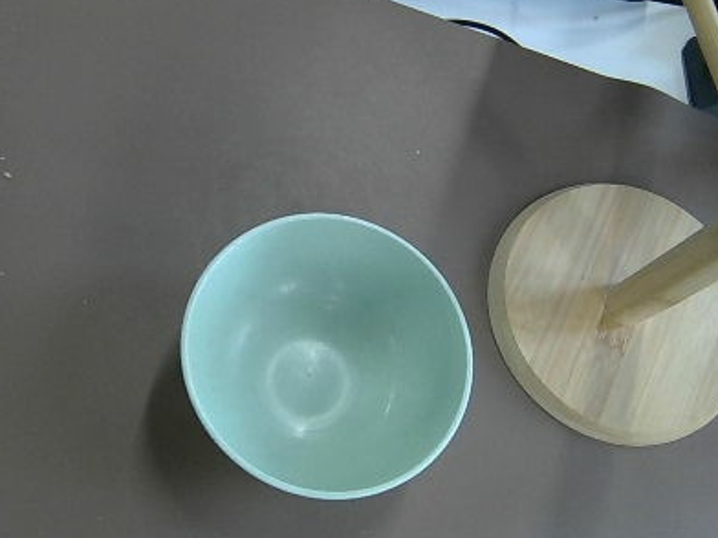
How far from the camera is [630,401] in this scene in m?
0.459

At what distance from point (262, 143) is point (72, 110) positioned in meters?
0.106

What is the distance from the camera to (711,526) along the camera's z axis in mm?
456

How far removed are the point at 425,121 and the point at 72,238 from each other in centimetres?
21.3

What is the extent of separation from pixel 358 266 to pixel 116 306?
0.125m

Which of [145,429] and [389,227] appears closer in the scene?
[145,429]

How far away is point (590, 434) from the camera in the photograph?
0.456 m

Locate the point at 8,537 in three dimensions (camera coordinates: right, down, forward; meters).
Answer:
(-0.161, 0.124, 0.371)

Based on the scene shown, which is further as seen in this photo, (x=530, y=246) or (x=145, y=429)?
(x=530, y=246)

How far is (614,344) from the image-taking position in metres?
0.468

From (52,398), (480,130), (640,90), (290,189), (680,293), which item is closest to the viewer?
(52,398)

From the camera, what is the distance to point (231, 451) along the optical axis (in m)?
0.354

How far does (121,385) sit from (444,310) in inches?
6.37

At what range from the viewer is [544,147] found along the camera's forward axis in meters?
0.518

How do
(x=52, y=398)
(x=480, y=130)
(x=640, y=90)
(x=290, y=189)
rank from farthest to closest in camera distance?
(x=640, y=90), (x=480, y=130), (x=290, y=189), (x=52, y=398)

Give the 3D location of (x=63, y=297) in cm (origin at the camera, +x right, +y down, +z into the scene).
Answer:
(-15.0, 1.4, 41.8)

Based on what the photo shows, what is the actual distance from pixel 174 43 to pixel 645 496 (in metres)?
0.358

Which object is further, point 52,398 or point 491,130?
point 491,130

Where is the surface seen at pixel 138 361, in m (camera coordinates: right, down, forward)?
(-0.110, 0.046, 0.415)

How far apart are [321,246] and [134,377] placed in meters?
0.114

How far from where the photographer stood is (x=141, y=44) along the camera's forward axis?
18.93 inches

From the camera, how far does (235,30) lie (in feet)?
1.637

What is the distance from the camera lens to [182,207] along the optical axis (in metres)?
0.450
